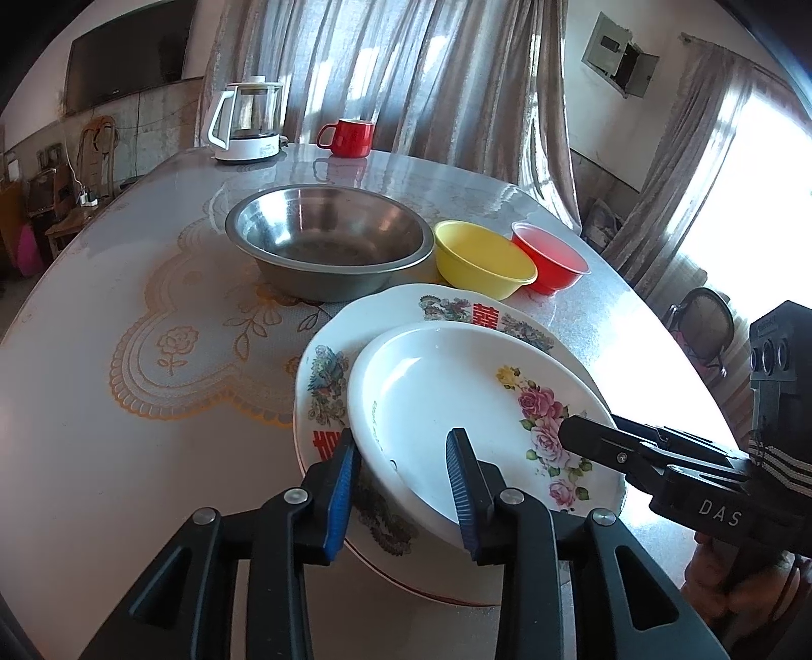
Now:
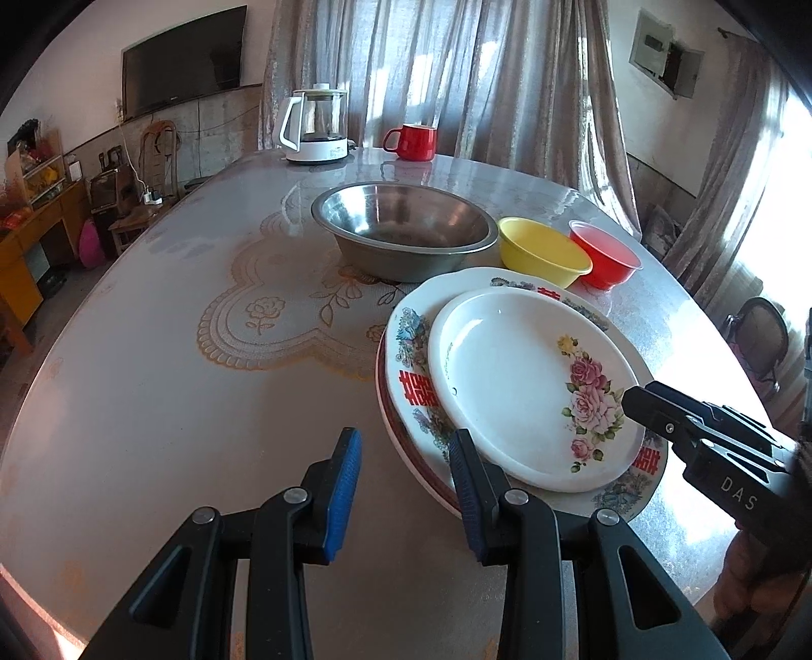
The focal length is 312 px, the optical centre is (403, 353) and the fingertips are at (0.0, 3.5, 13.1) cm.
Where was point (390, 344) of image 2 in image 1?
[301, 396]
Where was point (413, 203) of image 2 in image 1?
[341, 207]
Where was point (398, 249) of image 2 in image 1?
[317, 270]
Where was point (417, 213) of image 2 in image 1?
[345, 218]
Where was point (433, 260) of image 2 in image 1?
[359, 278]
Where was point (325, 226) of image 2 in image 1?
[238, 243]
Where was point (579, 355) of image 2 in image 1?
[524, 385]
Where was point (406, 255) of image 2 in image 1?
[327, 276]
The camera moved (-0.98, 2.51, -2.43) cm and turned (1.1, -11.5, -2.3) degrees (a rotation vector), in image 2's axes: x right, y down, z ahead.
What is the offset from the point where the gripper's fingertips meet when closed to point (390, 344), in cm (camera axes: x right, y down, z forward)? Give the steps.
Same point in image 1: (301, 396)
Lens distortion: small
With the camera's turn undone = (301, 396) rotated by (-1.1, 11.5, 2.3) degrees = (365, 397)
Disparity in y = 397 − 344 = 53 px
Pixels from centre = 397 − 353 = 44 px
Depth = (focal length × move down − pixels from centre × move ahead) ÷ disparity = (312 × 2.51 − 44 × (-2.43)) ÷ 53 = (783.12 − (-106.92)) ÷ 53 = 890.04 ÷ 53 = 16.8 cm
Right of the camera = (x − centre x) × depth ÷ focal length = (390 − 403) × 16.8 ÷ 312 = -0.7 cm
Down from the camera = (y − centre y) × depth ÷ focal length = (344 − 353) × 16.8 ÷ 312 = -0.5 cm
Offset = (right, down, depth) − fingertips = (-0.7, -0.5, 16.8) − (0.0, 3.5, 13.1) = (-0.7, -4.0, 3.7) cm
Would closing now pinch that exact spot? no
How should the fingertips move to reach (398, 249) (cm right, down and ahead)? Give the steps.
Same point in image 1: (317, 270)
Lens distortion: small
With the camera's turn undone = (317, 270) rotated by (-1.1, 11.5, 2.3) degrees = (385, 277)
Disparity in y = 277 − 249 = 28 px
Pixels from centre = 277 − 353 = -76 px
Depth = (focal length × move down − pixels from centre × move ahead) ÷ disparity = (312 × 2.51 − (-76) × (-2.43)) ÷ 28 = (783.12 − 184.68) ÷ 28 = 598.44 ÷ 28 = 21.4 cm
Right of the camera ≈ -0.4 cm
Down from the camera ≈ -7.5 cm
Offset = (right, down, depth) − fingertips = (-0.4, -7.5, 21.4) − (0.0, 3.5, 13.1) = (-0.4, -11.0, 8.3) cm
Would closing now pinch that exact spot? no
